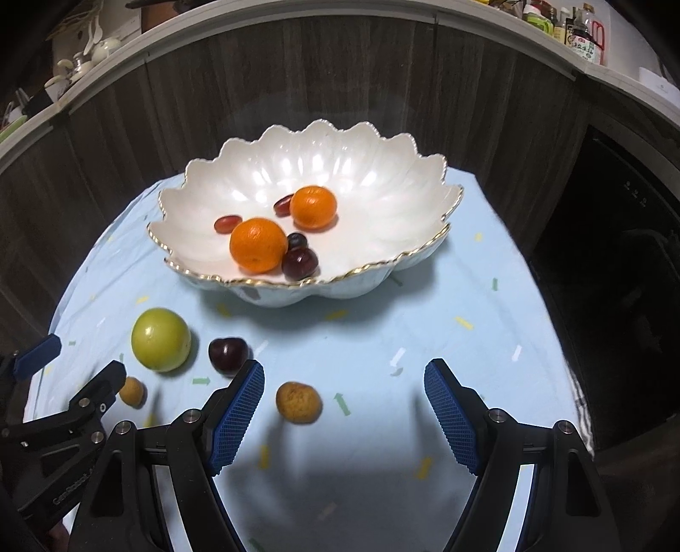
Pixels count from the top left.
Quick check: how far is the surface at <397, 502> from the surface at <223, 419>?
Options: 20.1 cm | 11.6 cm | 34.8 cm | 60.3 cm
11.6 cm
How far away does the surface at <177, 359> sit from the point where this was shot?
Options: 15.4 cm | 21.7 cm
15.4 cm
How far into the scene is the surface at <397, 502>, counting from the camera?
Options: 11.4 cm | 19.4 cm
11.4 cm
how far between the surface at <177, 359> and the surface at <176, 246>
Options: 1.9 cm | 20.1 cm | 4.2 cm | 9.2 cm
9.2 cm
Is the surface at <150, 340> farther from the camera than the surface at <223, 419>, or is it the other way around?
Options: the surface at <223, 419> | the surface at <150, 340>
the surface at <150, 340>
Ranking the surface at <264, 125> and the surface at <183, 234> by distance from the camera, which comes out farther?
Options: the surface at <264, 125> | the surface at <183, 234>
the surface at <264, 125>
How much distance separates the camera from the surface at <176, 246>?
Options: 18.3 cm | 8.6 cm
18.3 cm
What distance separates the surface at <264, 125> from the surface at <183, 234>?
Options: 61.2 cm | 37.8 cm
37.8 cm
